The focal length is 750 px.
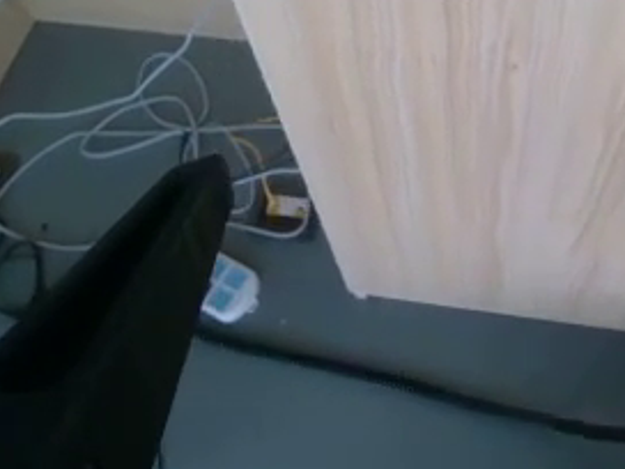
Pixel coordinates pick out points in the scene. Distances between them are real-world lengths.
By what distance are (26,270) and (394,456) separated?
0.611m

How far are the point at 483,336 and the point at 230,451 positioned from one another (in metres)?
0.375

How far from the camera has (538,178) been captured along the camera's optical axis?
2.295 ft

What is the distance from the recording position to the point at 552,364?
1.033 m

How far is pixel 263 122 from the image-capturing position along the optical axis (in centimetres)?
125.9

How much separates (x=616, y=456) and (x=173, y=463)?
1.946 feet

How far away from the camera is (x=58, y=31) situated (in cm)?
141.1

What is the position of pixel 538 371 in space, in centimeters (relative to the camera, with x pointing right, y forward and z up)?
(31.7, 103.4, -19.4)

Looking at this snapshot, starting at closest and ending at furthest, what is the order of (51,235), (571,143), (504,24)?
1. (504,24)
2. (571,143)
3. (51,235)

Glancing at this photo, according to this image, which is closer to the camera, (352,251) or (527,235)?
(527,235)

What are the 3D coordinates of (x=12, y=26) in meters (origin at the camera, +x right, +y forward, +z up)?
(-0.487, 1.393, 0.349)

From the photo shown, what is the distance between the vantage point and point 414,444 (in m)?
1.029

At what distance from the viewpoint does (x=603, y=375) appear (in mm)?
1013

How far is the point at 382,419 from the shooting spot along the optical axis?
105.1cm

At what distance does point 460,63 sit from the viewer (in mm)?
578

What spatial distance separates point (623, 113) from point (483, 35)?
0.140 m

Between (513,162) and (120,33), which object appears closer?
(513,162)

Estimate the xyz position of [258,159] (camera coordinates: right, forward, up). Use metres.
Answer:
(-0.076, 1.228, 0.115)

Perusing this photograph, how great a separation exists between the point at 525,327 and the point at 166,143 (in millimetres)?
633

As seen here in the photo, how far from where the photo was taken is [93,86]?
1349 millimetres

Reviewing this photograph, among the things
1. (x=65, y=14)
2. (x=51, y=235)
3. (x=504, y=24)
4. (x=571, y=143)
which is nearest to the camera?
(x=504, y=24)

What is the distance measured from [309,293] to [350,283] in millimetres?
109

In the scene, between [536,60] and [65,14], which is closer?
[536,60]
